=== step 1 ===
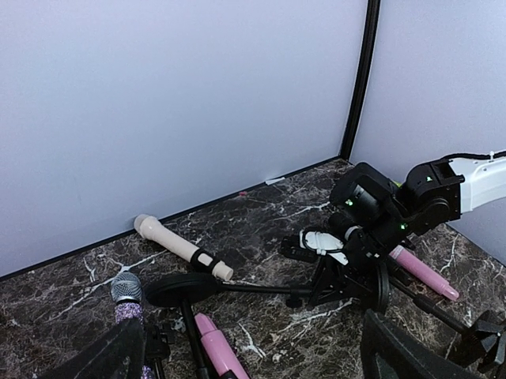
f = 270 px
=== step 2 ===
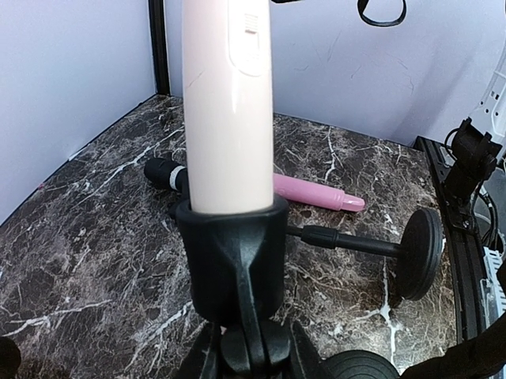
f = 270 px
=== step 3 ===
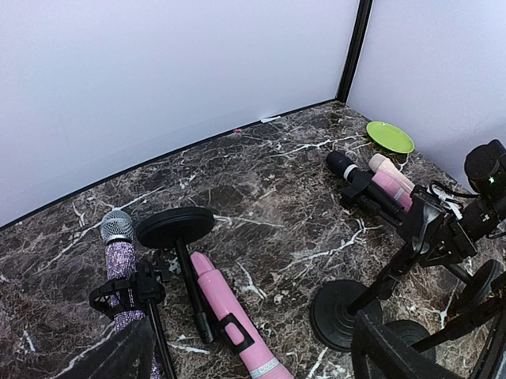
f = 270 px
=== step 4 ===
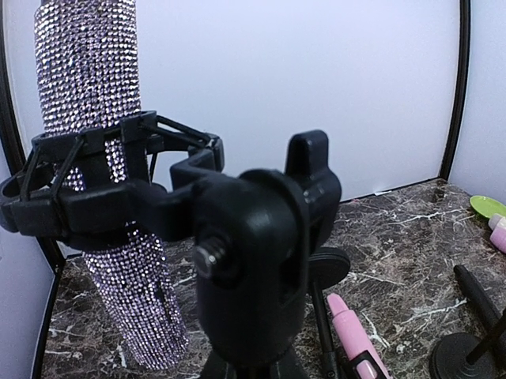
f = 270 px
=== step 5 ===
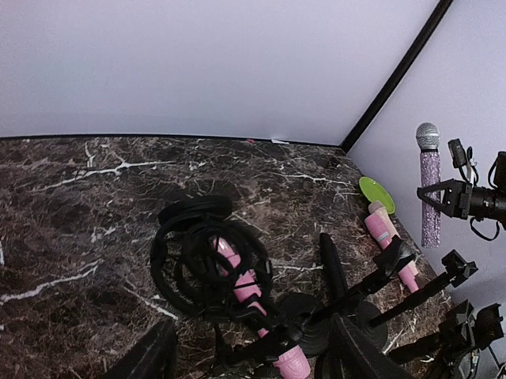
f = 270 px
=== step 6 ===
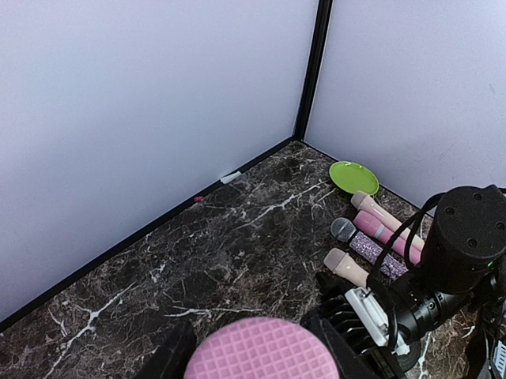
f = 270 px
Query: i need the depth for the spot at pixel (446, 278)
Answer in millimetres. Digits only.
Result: 146
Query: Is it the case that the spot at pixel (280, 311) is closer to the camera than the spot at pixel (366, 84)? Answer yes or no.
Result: Yes.
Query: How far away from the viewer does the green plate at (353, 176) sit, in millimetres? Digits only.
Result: 743
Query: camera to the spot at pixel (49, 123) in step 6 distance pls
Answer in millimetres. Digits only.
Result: 305
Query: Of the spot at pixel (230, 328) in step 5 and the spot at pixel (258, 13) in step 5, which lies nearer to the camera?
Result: spot at pixel (230, 328) in step 5
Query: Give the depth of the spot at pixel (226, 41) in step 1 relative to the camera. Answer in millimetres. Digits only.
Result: 490
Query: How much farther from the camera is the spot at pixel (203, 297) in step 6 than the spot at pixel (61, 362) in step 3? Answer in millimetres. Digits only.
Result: 197
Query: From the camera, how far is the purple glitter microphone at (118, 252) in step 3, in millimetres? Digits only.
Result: 313
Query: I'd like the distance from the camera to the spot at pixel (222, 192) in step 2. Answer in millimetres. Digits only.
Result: 90
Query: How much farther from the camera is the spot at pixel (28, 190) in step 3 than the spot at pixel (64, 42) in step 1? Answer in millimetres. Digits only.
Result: 97
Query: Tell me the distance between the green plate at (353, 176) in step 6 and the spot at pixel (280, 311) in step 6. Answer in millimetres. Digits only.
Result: 464
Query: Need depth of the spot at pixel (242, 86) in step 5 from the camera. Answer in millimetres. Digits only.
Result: 603
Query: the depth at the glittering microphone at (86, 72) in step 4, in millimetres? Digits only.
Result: 72
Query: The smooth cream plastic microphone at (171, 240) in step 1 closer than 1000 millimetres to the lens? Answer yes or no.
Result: Yes.
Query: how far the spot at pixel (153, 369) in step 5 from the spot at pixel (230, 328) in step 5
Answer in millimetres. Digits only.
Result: 321
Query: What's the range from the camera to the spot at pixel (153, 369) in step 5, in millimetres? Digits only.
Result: 62
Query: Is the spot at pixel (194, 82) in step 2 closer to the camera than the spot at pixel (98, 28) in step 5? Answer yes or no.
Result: Yes.
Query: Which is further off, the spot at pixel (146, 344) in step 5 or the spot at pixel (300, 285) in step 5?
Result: spot at pixel (300, 285) in step 5
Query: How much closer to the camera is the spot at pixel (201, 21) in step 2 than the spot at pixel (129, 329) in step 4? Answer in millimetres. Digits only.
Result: 33
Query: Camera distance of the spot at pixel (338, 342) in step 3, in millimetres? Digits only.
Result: 305
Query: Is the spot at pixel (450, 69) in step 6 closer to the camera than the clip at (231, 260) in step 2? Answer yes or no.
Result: No.
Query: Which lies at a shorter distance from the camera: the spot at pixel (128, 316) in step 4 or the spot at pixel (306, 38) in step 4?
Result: spot at pixel (128, 316) in step 4
